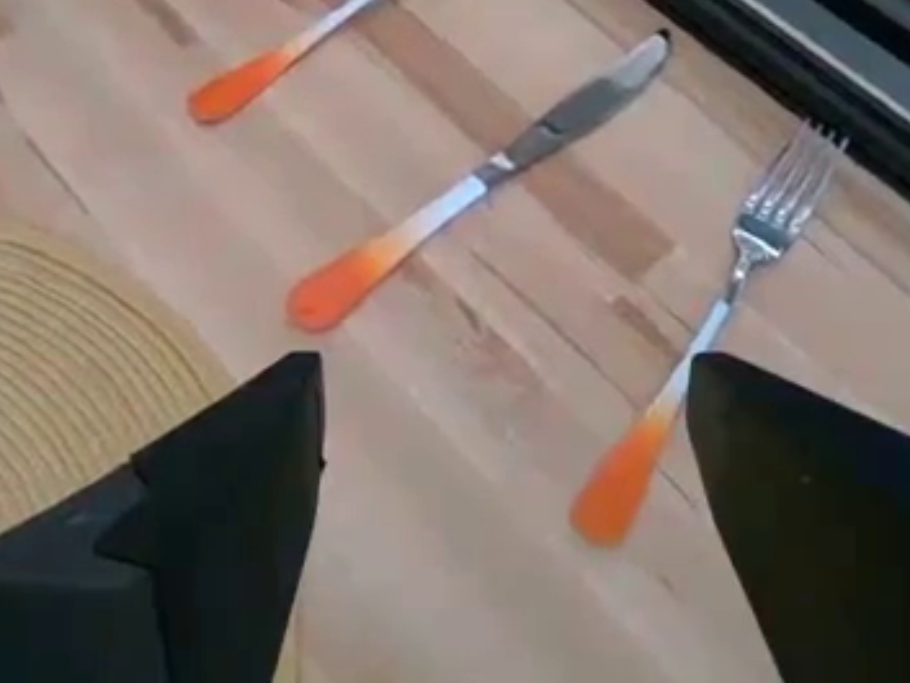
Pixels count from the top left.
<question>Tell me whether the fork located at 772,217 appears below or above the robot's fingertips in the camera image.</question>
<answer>Above</answer>
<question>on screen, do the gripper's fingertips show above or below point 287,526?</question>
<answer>Above</answer>
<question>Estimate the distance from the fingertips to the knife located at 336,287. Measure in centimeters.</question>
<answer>25.0cm</answer>
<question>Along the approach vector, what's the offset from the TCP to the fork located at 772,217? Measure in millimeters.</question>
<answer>260mm</answer>
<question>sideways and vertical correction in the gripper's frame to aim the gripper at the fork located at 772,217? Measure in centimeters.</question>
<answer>Right by 13.6cm / down by 6.2cm</answer>
